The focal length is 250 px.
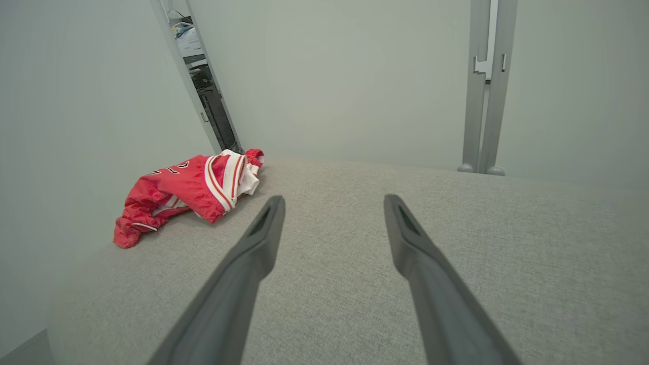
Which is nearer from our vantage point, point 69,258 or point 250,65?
point 69,258

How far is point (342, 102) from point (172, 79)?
55.2 cm

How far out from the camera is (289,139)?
1002 mm

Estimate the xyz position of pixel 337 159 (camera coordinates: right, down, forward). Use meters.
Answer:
(0.049, -0.080, 0.911)

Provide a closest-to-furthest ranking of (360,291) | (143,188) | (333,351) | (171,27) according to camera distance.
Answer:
(333,351) < (360,291) < (143,188) < (171,27)

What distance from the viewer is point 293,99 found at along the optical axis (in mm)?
892

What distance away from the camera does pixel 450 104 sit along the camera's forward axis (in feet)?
2.013

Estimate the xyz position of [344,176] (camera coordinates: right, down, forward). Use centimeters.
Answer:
(3.6, -0.8, 44.5)

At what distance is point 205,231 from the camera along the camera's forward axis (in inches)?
14.97

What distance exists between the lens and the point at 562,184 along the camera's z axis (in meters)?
0.325

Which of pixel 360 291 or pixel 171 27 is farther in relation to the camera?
pixel 171 27

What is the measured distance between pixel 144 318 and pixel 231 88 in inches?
38.36

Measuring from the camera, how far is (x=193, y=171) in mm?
440

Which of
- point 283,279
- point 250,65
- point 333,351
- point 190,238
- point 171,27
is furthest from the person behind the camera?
point 250,65

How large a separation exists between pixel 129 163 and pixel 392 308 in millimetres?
849

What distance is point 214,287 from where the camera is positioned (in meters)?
0.066

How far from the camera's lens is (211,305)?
0.202ft

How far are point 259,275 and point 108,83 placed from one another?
0.880 meters

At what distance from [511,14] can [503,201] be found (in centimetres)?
41.2

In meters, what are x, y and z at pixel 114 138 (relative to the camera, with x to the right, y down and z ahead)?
(-0.604, -0.124, 0.703)

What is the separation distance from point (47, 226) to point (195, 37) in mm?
834

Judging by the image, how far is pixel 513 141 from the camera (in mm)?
571

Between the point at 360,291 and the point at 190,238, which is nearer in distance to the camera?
the point at 360,291
